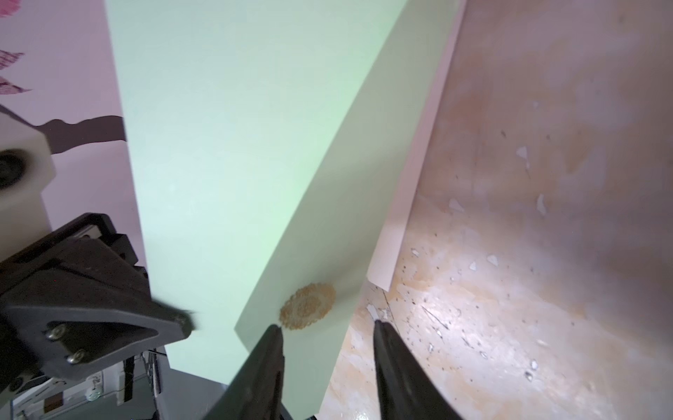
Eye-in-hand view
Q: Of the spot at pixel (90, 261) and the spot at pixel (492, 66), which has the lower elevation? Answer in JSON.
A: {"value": "spot at pixel (492, 66)"}
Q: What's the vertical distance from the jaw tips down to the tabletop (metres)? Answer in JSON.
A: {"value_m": 0.102}
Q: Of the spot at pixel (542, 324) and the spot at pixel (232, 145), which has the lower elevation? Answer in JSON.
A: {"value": "spot at pixel (542, 324)"}
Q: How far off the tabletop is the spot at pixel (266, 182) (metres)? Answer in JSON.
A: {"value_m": 0.125}
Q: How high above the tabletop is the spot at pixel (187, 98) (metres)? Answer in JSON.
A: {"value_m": 0.149}
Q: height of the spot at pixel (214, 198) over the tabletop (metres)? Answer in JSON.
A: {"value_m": 0.136}
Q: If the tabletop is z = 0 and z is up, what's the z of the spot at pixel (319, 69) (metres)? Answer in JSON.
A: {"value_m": 0.127}
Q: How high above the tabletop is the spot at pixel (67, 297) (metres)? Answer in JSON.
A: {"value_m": 0.176}
